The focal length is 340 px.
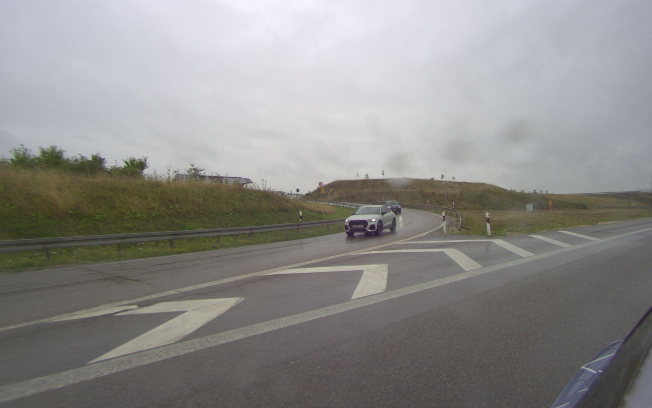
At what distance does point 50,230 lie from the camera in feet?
42.8

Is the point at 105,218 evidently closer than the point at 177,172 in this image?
Yes

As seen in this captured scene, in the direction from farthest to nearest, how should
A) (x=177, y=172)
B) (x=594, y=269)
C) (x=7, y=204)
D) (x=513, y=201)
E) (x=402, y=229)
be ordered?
(x=513, y=201) > (x=177, y=172) > (x=402, y=229) > (x=7, y=204) > (x=594, y=269)

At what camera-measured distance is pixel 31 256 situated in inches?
454

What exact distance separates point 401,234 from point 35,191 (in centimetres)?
1597

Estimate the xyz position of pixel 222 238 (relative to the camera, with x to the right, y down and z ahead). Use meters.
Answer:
(-5.21, 1.95, 17.66)

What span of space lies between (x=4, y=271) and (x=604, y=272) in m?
14.1

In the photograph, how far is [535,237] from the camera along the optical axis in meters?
14.2

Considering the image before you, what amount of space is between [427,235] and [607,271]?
7.89 meters

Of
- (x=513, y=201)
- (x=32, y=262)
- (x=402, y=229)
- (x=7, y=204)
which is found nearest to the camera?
(x=32, y=262)

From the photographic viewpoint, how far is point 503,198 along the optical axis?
61.3 m

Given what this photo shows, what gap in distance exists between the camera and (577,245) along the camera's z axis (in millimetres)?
11498

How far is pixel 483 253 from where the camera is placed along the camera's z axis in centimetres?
967

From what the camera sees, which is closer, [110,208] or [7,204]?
[7,204]

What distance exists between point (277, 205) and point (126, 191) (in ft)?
36.3

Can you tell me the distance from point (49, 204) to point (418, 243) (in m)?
15.0

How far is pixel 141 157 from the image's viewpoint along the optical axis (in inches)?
1144

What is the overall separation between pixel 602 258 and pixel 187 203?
1864cm

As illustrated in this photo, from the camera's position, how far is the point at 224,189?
23.9 metres

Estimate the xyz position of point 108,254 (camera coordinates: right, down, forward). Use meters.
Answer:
(-7.10, 1.73, 11.23)

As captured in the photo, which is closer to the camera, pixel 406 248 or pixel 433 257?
pixel 433 257

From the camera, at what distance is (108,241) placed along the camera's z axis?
36.9 ft

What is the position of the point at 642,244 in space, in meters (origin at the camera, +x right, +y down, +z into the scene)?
(11.54, 1.52, 12.12)
